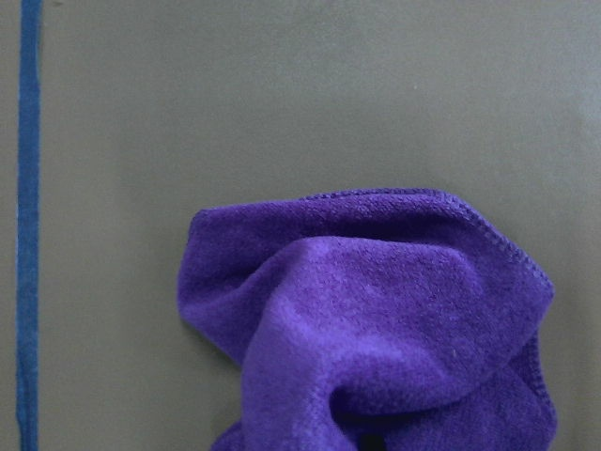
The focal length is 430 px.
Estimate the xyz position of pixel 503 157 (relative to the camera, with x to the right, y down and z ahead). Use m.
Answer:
(0.091, -0.030, 0.195)

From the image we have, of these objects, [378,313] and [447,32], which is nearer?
[378,313]

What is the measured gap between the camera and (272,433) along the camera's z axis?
0.417 ft

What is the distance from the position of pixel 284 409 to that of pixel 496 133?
14.8 centimetres

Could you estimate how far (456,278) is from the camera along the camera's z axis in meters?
0.167

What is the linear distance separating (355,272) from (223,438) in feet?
0.316

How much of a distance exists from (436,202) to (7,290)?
0.191 m

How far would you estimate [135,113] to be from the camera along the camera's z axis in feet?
0.634

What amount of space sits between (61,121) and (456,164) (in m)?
0.177

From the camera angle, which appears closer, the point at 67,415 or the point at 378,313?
the point at 378,313

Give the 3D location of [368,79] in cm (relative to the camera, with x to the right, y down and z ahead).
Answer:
(3.0, -6.5, 19.4)

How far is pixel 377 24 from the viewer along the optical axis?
194mm

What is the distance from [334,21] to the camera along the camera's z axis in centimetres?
19.4

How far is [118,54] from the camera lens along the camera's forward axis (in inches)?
7.60

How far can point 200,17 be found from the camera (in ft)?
0.634

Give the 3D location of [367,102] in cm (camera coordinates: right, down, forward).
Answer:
(2.9, -5.4, 19.4)

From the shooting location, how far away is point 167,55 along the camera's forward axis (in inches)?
7.61

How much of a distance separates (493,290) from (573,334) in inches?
2.45

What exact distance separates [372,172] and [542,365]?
0.379 feet

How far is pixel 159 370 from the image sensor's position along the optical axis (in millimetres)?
193
